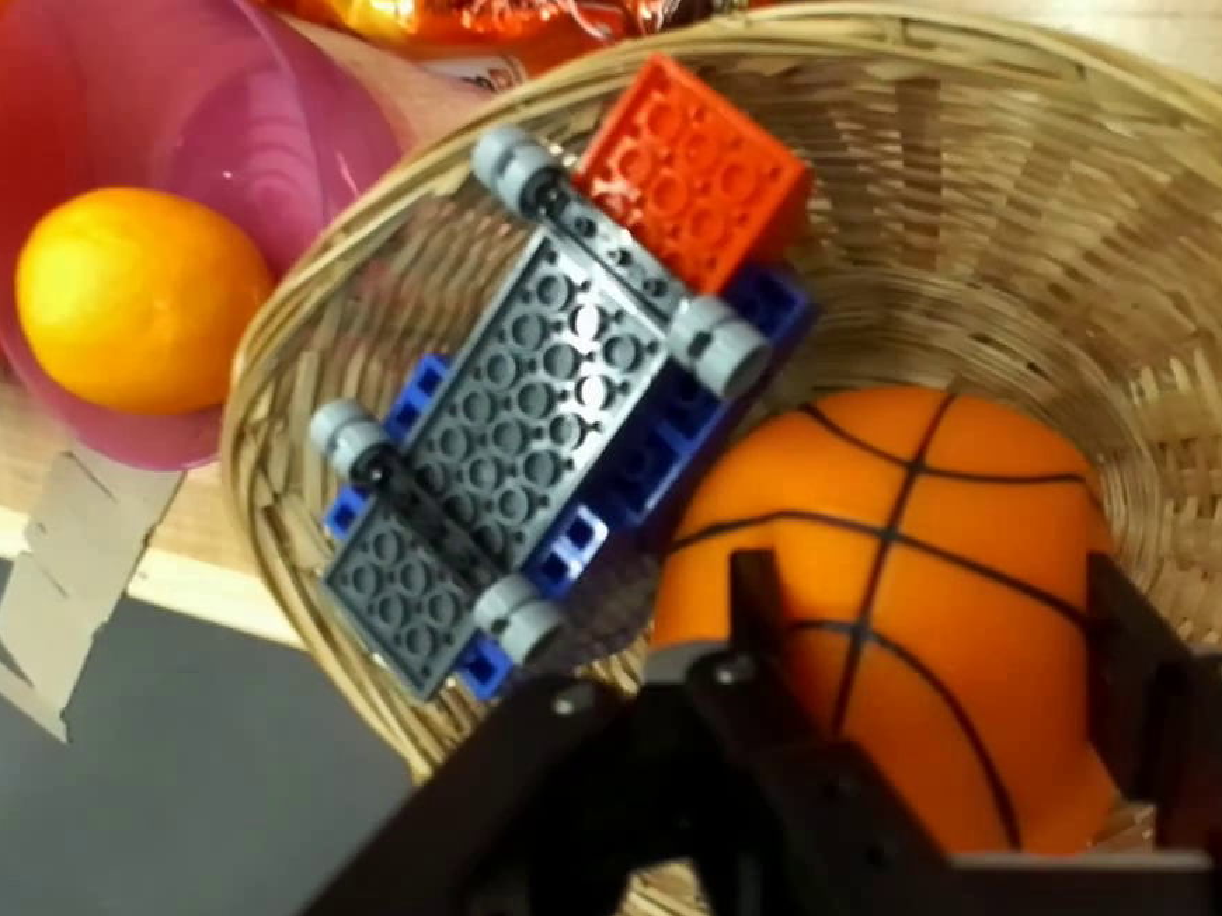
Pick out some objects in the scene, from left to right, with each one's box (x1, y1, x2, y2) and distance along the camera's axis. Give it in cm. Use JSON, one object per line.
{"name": "orange fruit", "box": [15, 188, 274, 415], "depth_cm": 23.2}
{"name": "toy brick car", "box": [310, 58, 815, 699], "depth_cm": 16.1}

